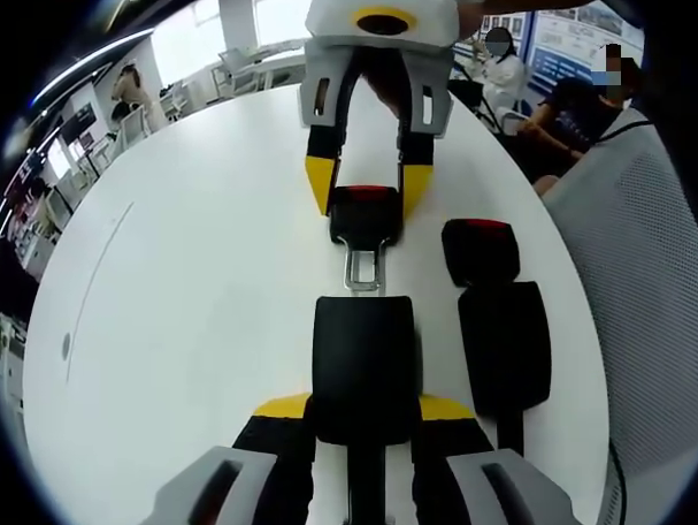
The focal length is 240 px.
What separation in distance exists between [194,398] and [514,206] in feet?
1.09

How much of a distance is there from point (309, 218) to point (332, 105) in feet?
0.32

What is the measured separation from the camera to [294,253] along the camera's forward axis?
18.5cm

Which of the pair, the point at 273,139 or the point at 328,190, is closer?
the point at 328,190

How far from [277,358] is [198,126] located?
1.832ft

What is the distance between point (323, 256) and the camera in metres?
0.18

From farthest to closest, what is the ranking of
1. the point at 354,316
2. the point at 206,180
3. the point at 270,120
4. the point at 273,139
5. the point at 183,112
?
1. the point at 183,112
2. the point at 270,120
3. the point at 273,139
4. the point at 206,180
5. the point at 354,316

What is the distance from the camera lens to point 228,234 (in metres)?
0.20

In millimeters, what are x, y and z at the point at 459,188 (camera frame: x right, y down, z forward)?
(111, -77, 223)

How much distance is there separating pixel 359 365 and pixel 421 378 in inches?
2.09

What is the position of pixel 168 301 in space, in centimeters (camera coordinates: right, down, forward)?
(-15.7, 3.1, 16.7)

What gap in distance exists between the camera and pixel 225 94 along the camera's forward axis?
112.69 inches

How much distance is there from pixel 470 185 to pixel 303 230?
0.18m

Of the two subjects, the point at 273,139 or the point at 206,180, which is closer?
the point at 206,180

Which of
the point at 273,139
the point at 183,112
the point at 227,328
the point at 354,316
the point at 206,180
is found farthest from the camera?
the point at 183,112

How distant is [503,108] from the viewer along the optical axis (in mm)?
812

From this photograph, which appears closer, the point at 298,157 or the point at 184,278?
the point at 184,278

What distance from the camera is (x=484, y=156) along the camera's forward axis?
0.26m

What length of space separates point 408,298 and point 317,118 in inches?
5.25

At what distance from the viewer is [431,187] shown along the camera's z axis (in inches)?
8.76

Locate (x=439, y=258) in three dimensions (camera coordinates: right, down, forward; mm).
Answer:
(69, -4, 176)

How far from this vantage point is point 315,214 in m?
0.21

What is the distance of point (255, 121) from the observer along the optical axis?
35.7 centimetres
